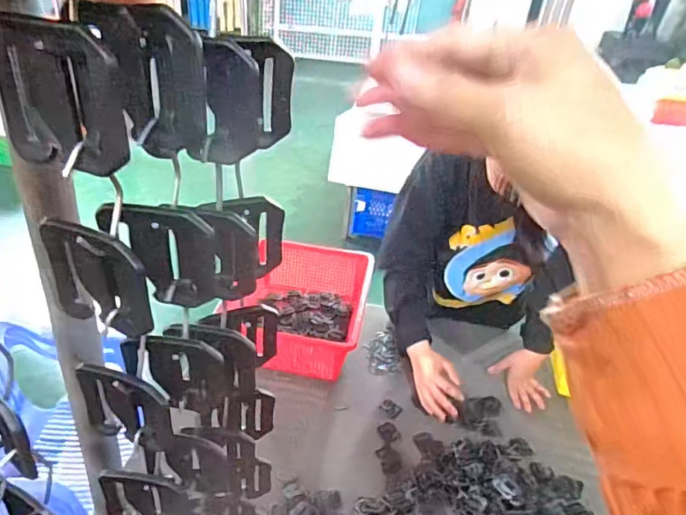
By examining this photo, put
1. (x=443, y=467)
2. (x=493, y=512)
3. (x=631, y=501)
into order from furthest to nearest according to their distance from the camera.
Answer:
(x=443, y=467), (x=493, y=512), (x=631, y=501)

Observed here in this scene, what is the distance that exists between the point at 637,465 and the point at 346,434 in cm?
83.4

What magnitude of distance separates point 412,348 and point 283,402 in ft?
0.979

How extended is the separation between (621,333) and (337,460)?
32.52 inches

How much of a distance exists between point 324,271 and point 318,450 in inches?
21.85

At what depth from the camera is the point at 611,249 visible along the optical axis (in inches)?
8.16

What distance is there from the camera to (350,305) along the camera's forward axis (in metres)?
1.368

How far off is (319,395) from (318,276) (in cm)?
41.8

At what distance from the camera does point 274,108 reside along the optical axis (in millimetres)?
192

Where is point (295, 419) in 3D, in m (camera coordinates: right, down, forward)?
(-0.097, 0.326, 1.006)

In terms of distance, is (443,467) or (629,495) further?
(443,467)

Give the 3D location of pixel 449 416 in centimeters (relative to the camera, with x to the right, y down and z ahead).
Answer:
(20.5, 31.4, 101.5)

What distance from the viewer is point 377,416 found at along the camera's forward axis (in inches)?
41.11

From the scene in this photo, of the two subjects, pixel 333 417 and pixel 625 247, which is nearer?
pixel 625 247

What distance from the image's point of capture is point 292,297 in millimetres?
1398

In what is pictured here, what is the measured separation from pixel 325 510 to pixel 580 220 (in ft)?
2.562

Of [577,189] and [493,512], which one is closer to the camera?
[577,189]

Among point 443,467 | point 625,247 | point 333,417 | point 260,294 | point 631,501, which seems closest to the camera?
point 625,247

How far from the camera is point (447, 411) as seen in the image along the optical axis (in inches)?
40.01

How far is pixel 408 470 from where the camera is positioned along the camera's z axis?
926mm

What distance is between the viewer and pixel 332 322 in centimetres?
128.0

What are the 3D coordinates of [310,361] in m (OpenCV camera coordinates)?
(-0.072, 0.223, 1.083)

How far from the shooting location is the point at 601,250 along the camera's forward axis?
210mm
